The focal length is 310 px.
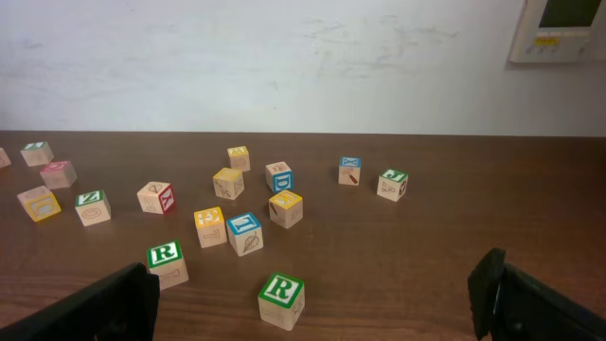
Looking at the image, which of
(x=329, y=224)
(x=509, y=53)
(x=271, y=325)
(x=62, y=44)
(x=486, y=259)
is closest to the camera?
(x=486, y=259)

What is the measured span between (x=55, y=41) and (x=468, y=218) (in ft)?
2.480

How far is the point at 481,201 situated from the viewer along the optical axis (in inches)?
16.42

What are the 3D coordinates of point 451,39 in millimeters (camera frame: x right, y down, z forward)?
(262, -226, 529)

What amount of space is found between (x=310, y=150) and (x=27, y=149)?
479mm

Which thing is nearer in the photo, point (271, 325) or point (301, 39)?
point (271, 325)

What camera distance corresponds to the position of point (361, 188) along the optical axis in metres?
0.449

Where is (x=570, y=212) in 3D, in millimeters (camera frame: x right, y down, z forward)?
(350, 56, 394)

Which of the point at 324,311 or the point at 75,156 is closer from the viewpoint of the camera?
the point at 324,311

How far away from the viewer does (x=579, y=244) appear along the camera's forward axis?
1.125 feet

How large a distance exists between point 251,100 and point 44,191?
0.355m

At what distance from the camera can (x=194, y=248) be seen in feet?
1.136

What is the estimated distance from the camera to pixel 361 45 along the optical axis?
1.783 feet

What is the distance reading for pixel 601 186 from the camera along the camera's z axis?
0.446 meters

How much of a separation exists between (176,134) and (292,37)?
30.5cm

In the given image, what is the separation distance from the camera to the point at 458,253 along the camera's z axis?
1.098ft

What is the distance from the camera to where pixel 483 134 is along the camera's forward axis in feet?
2.010

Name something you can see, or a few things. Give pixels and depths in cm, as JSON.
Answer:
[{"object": "wall panel", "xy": [567, 29], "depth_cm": 50.3}]
